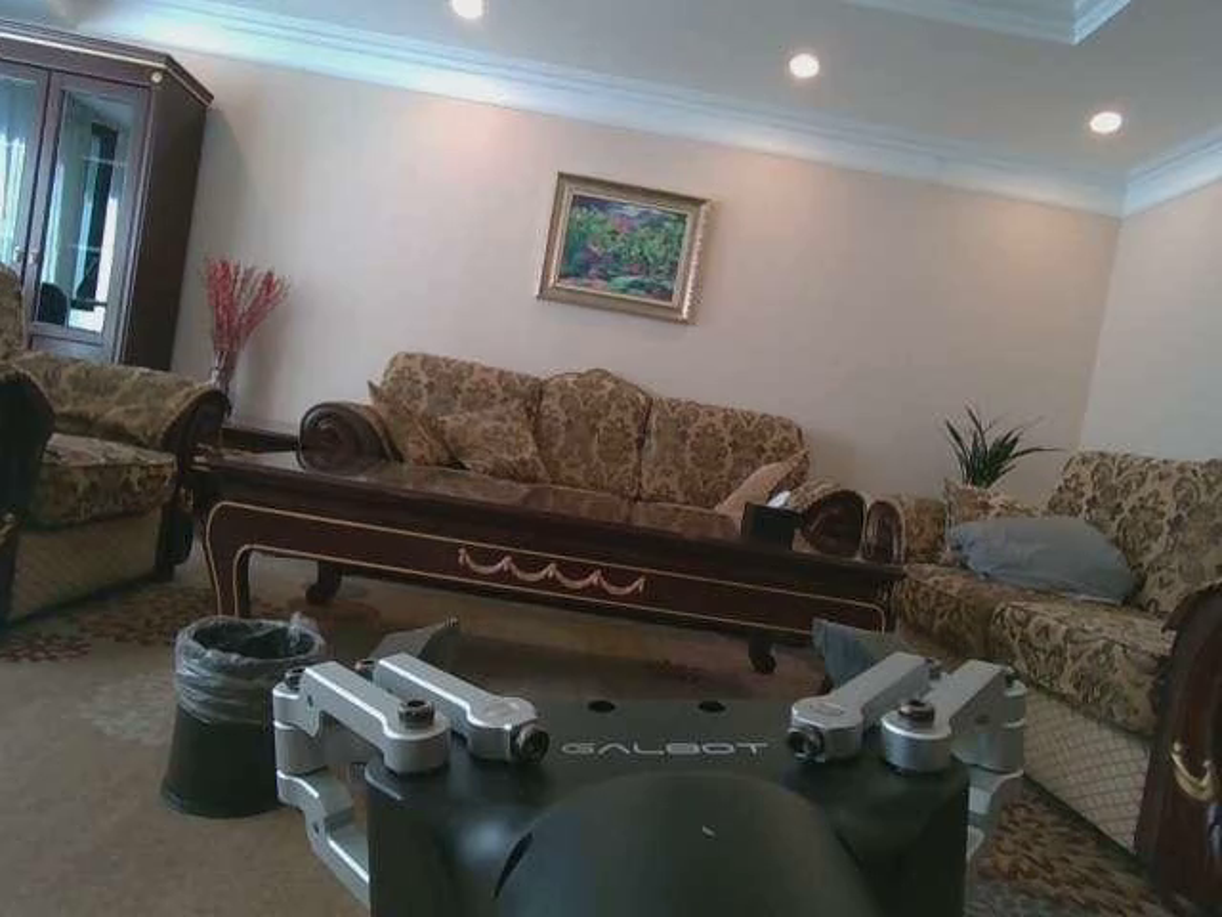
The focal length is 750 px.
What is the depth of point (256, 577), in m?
2.662
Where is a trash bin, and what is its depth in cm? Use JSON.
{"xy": [230, 713], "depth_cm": 118.9}
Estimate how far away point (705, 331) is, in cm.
388.3
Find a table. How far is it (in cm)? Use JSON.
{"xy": [537, 533], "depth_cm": 180.2}
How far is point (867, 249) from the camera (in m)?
3.892
